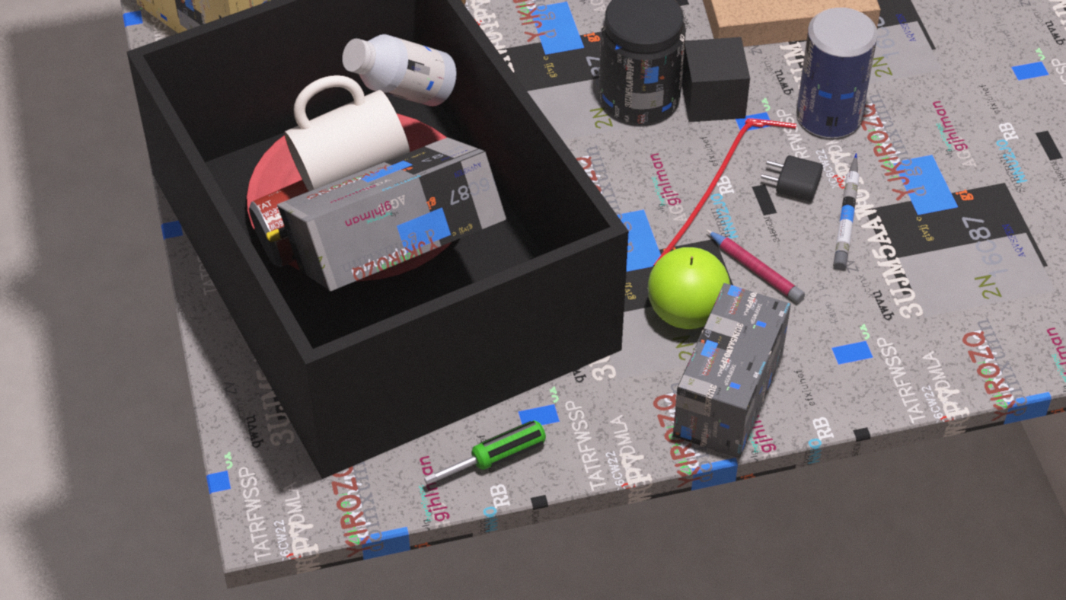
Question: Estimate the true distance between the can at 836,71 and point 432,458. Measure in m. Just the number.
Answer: 0.54

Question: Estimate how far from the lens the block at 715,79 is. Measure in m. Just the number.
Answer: 2.03

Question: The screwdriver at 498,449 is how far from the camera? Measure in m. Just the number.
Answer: 1.81

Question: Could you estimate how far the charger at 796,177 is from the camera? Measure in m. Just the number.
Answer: 2.00

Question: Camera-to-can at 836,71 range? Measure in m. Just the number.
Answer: 1.99

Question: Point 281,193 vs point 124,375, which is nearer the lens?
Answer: point 281,193

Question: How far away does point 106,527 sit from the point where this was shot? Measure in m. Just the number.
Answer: 2.68

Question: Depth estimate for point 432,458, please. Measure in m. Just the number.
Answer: 1.83

